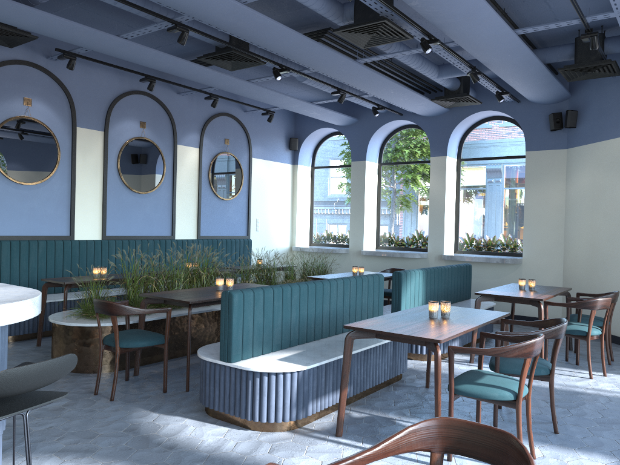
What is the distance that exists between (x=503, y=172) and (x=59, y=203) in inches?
272

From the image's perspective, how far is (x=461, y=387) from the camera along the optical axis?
10.8 ft

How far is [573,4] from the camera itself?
4.79m

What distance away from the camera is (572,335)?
213 inches

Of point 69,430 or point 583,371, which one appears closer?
point 69,430

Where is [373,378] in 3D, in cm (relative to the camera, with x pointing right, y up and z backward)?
(54, -123, -453)

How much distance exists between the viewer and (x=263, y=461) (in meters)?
3.22

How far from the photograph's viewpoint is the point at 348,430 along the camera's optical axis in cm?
375

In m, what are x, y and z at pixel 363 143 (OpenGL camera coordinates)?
(1.01, 1.69, -10.15)

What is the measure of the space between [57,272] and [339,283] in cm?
420

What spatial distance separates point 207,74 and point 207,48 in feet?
2.09

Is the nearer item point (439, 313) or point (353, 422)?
point (353, 422)

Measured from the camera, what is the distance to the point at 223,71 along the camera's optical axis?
876cm

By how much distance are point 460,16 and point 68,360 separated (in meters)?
4.51

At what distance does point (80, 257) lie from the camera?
286 inches

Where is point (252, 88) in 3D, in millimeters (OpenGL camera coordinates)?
(-848, 2119, -7879)

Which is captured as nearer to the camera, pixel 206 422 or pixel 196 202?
pixel 206 422

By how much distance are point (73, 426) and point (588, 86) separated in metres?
7.63

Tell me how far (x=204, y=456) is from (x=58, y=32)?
183 inches

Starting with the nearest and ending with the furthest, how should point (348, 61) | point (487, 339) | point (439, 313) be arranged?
point (439, 313) → point (348, 61) → point (487, 339)

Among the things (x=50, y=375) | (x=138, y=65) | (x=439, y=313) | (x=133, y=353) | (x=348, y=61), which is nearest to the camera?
(x=50, y=375)

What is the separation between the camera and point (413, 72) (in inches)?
336

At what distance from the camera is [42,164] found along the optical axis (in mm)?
6888
